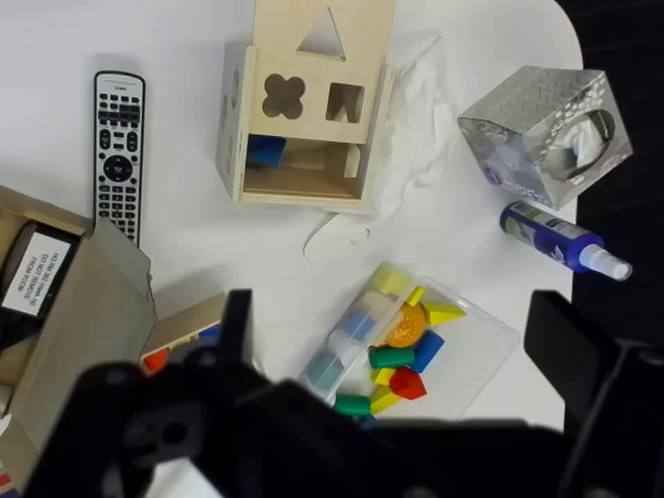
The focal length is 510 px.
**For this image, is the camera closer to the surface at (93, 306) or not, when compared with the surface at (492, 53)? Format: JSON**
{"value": true}

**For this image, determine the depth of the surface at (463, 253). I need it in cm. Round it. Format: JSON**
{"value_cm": 76}

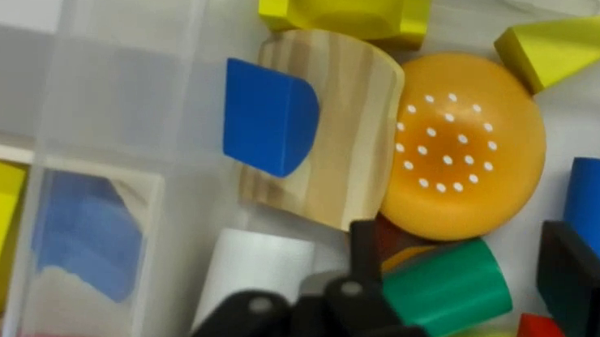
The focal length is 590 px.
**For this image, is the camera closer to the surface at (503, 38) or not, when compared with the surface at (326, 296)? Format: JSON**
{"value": false}

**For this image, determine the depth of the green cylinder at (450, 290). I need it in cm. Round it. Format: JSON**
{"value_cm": 21}

